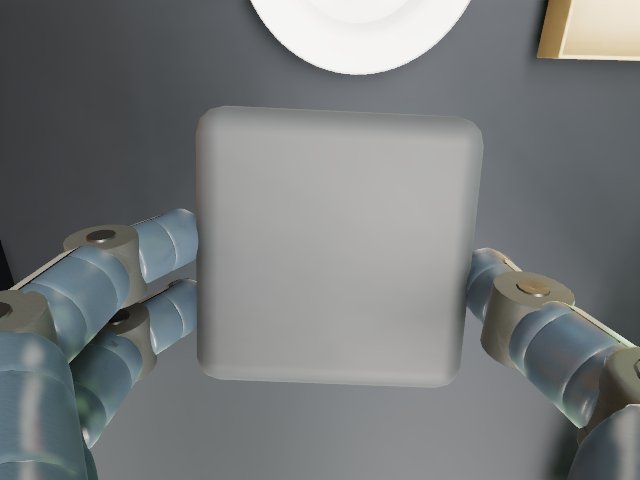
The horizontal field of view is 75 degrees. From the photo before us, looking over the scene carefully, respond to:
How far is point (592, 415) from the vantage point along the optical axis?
80 mm

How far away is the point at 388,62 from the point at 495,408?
1.378ft

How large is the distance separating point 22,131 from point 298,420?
42.1 cm

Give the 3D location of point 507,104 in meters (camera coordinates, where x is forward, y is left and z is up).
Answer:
(0.360, -0.162, 0.117)

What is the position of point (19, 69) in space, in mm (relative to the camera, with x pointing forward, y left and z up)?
(346, 249, 141)

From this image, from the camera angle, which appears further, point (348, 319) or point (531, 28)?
point (531, 28)

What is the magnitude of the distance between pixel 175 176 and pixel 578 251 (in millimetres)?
400

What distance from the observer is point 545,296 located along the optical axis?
0.100m

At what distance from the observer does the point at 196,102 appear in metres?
0.358

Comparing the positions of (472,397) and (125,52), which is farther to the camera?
(472,397)

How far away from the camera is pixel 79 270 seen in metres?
0.086

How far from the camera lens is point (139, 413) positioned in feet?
1.662

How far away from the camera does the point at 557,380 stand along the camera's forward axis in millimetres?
85

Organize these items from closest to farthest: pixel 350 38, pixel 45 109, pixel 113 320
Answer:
pixel 113 320
pixel 350 38
pixel 45 109

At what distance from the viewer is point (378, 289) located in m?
0.116

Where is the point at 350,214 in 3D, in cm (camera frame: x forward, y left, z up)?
(11.2, -0.8, 0.7)

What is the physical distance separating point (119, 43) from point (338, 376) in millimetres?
339

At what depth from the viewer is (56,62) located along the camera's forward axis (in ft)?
1.127

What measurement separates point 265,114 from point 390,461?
1.810ft

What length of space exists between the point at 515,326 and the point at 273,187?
6.9 cm

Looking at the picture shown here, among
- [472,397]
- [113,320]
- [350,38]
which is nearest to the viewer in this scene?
[113,320]

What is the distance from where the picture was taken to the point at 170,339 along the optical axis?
117 millimetres

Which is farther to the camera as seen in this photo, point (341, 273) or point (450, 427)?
point (450, 427)
